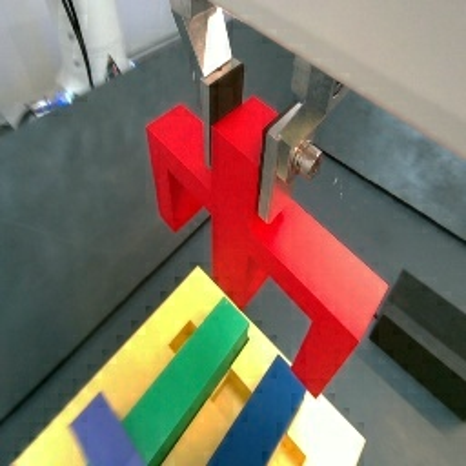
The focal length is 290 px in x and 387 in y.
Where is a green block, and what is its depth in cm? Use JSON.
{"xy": [157, 421], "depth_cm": 24.7}
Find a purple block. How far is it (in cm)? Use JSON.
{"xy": [101, 434], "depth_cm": 22.8}
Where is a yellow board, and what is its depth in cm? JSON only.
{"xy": [131, 372], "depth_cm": 29.6}
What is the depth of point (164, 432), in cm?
24.3
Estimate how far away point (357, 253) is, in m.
0.455
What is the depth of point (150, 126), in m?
0.188
